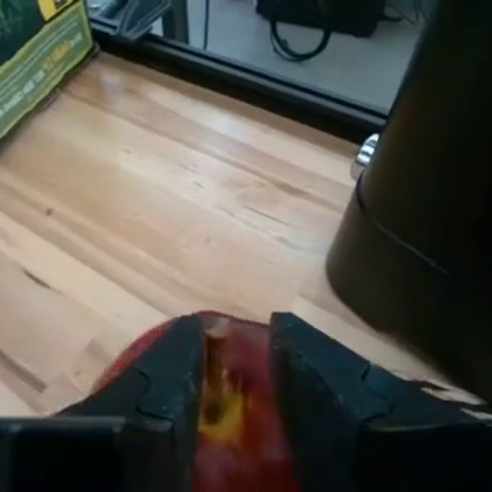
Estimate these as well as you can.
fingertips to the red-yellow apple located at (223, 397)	1.8 centimeters.
